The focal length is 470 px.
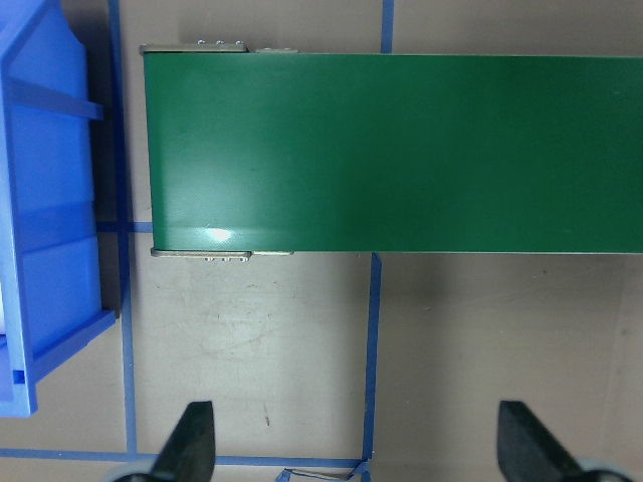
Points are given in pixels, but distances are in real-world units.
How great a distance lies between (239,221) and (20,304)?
0.518 ft

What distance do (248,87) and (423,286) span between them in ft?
0.784

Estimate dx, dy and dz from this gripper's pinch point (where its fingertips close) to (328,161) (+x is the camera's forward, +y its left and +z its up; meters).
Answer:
(0.198, 0.009, 0.120)

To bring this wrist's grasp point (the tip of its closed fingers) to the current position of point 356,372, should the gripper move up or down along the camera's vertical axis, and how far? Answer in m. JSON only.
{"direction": "down", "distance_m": 0.070}

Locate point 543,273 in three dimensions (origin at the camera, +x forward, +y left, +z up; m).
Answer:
(0.443, -0.208, -0.029)

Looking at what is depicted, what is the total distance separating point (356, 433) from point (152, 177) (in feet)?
1.028

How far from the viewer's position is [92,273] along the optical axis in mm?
426

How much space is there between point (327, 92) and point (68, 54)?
0.699ft

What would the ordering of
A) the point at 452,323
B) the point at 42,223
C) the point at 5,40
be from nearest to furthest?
the point at 5,40 < the point at 42,223 < the point at 452,323

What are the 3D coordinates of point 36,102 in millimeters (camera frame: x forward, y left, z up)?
(322, 199, 97)

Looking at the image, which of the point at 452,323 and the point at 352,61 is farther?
the point at 452,323

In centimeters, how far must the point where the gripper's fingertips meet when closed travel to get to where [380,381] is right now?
31.4

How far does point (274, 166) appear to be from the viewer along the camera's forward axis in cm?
35.9

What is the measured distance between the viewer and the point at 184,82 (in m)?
0.349

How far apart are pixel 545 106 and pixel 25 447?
0.579m

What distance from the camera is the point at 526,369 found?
0.458 m

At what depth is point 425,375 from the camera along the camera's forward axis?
46.0 centimetres

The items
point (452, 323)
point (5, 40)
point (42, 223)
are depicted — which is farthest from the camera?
point (452, 323)

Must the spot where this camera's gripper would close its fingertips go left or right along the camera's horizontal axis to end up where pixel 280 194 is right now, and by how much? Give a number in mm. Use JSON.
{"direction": "left", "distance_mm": 46}

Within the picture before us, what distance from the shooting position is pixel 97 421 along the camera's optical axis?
469mm

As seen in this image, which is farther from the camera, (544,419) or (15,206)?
(544,419)

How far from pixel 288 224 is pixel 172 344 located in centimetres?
18.9

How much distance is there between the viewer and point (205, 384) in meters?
0.462

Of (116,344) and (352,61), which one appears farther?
(116,344)

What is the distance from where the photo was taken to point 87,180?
414mm

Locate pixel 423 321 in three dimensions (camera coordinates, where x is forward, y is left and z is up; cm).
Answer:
(45.1, -9.6, -7.6)

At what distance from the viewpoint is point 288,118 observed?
0.354 meters
